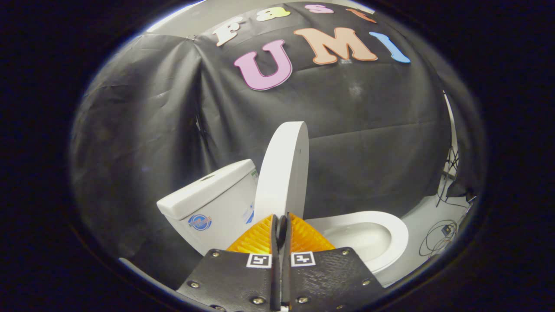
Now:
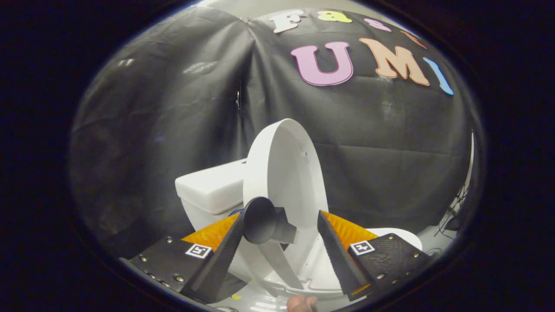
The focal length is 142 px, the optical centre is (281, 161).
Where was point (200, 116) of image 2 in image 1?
[167, 146]
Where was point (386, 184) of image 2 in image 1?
[354, 167]
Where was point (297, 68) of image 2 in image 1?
[242, 78]
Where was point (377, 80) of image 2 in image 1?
[319, 69]
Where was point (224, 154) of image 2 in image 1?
[196, 173]
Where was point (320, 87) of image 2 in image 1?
[266, 91]
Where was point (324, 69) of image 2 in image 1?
[265, 72]
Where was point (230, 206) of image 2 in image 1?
[188, 215]
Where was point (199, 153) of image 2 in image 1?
[173, 178]
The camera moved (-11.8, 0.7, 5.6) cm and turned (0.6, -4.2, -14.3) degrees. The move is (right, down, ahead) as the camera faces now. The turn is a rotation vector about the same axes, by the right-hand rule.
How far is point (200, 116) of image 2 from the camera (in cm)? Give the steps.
In image 1: (167, 146)
Lens distortion: too large to triangulate
Depth ≈ 42.5 cm
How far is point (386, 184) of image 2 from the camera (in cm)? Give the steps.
In image 1: (354, 167)
Lens distortion: too large to triangulate
Depth ≈ 50.7 cm
